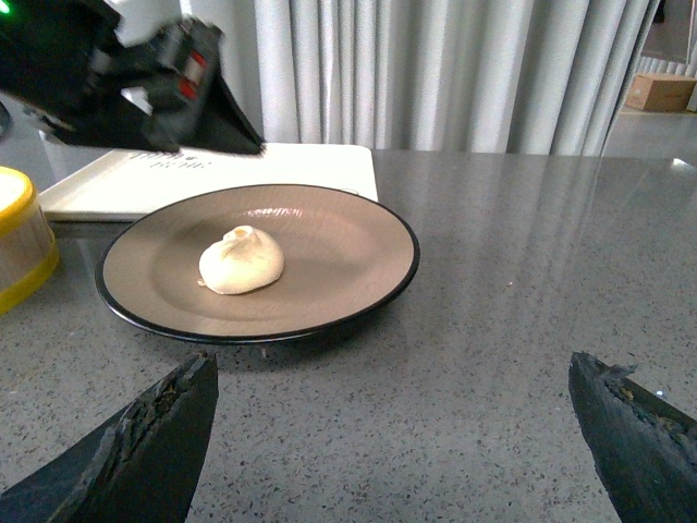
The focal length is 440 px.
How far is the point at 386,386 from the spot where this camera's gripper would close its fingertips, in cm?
17.0

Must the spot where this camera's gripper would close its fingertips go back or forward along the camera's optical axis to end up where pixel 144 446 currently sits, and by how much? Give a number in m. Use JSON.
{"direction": "back", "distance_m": 0.030}

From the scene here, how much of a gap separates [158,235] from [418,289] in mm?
212

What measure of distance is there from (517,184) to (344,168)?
240 mm

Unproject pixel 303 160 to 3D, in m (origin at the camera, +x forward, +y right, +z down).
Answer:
(0.653, -0.069, -0.160)

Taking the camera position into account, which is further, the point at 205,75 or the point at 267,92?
the point at 267,92

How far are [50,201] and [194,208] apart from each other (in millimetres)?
247

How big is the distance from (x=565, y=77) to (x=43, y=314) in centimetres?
71.8

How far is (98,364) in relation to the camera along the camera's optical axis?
275 mm

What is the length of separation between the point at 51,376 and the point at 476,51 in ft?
2.244

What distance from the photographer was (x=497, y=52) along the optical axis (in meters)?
0.648

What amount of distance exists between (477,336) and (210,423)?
9.54 inches

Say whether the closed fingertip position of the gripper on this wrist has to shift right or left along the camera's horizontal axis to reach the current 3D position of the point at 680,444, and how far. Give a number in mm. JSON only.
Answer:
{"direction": "right", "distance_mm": 46}

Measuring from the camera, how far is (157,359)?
280mm

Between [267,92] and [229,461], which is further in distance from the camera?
[267,92]

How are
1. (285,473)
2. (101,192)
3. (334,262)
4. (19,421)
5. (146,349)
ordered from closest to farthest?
(285,473)
(19,421)
(146,349)
(334,262)
(101,192)

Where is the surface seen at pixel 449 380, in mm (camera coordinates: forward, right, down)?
(267, 62, 70)

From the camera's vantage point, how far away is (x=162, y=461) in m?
0.076

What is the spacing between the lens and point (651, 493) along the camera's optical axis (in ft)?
0.248

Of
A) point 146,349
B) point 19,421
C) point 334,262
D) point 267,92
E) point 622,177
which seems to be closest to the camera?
point 19,421

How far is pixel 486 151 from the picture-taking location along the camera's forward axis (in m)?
0.726

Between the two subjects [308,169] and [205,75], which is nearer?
[205,75]

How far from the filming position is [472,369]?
0.904ft

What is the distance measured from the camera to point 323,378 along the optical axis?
26.7cm

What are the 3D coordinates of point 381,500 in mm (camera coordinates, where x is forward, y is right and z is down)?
(200, 15, 109)

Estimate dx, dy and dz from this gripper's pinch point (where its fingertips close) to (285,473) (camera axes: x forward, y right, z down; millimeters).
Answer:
(111, -39, 79)

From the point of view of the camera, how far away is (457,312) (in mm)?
330
